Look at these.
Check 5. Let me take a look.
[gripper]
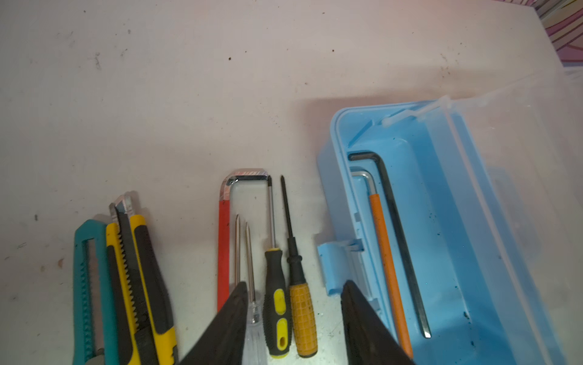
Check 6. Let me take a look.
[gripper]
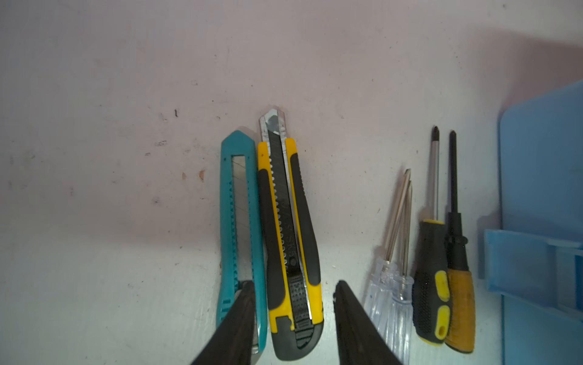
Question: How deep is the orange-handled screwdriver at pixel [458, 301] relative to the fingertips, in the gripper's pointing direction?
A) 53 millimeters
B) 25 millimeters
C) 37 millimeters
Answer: C)

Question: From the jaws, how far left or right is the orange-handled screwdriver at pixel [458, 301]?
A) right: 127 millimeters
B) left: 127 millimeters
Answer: A)

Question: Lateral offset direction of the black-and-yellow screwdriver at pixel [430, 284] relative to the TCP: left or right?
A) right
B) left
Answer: A)

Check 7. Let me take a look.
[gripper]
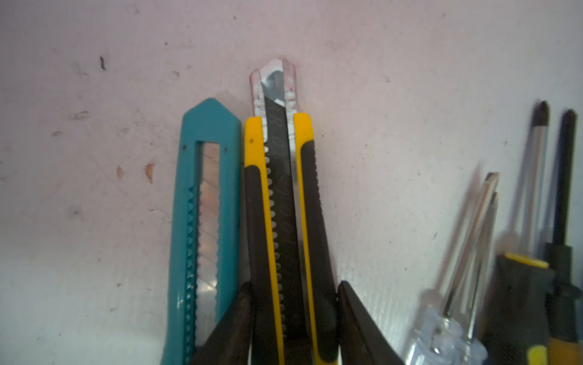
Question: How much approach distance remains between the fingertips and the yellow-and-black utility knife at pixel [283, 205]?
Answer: 10 millimeters

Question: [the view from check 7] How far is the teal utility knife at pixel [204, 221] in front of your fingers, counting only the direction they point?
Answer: 11 millimeters

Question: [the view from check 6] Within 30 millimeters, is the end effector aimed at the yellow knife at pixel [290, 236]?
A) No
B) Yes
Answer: B)

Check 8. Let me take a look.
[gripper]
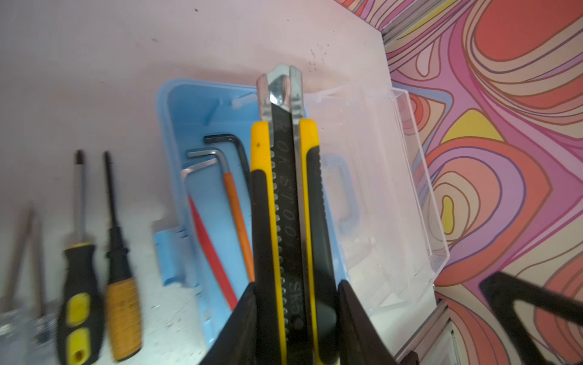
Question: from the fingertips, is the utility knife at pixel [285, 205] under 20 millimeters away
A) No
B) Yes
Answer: A)

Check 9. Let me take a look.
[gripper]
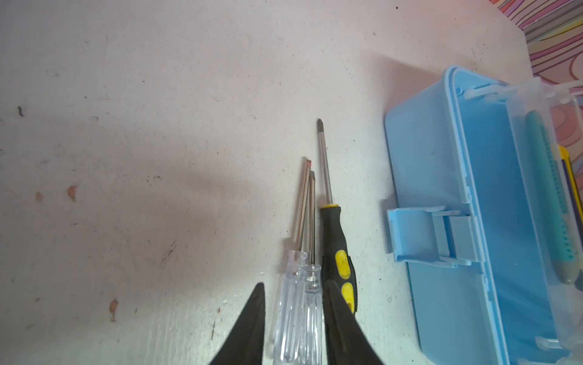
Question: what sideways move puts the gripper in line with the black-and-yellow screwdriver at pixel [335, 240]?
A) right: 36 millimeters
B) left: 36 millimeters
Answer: A)

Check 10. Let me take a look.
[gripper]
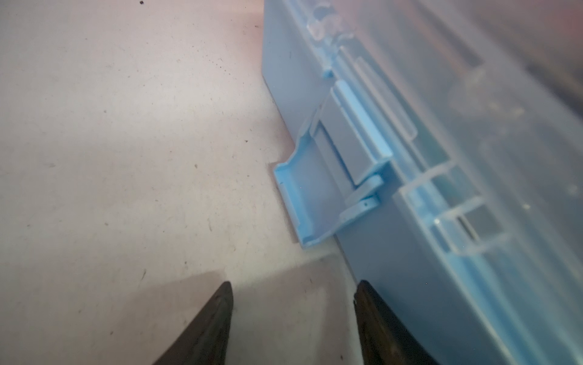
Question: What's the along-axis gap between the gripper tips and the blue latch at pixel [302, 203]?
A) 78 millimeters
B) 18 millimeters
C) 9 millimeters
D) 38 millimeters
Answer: D)

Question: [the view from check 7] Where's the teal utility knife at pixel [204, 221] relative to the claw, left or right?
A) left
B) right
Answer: A)

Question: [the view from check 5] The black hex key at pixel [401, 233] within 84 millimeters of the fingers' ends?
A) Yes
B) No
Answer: B)

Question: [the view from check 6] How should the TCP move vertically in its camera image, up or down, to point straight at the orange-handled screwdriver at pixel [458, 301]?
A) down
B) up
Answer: A)

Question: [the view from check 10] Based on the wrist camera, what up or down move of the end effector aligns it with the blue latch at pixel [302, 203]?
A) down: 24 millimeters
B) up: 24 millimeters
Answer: B)

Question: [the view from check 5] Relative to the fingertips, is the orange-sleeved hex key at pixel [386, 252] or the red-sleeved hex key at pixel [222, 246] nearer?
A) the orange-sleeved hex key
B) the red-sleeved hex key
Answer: B)

